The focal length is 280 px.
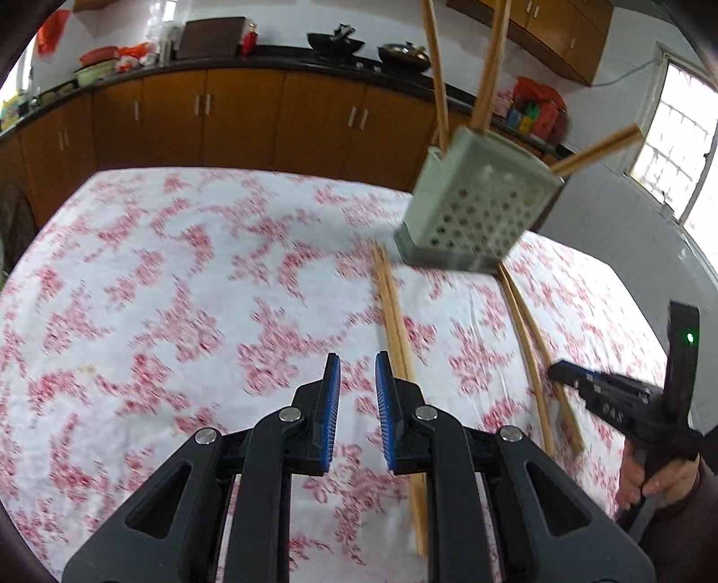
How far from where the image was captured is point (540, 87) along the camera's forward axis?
127.6cm

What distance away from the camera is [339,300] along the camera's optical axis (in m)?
0.215

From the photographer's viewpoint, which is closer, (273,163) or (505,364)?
(505,364)

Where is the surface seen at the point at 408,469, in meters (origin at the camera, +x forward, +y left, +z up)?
(0.066, -0.014, -0.051)

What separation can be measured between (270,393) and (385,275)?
0.142m

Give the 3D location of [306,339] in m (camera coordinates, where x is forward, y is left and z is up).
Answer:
(0.183, 0.035, -0.032)

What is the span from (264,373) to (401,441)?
0.112 m

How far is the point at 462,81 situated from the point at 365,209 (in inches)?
74.95

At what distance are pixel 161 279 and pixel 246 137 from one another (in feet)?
4.128

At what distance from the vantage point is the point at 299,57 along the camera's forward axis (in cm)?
115.4

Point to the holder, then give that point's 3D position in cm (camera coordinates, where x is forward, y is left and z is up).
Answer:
(480, 211), at (22.9, -11.2, 7.3)

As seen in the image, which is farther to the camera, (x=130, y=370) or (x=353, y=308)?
(x=353, y=308)

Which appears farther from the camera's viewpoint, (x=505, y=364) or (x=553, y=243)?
(x=553, y=243)

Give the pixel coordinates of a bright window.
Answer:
(673,135)

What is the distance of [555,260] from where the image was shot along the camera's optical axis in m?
0.414

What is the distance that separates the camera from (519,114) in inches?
56.69

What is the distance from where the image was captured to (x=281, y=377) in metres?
0.159

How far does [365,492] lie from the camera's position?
0.123m

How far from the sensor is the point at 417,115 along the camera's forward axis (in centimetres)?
114.7
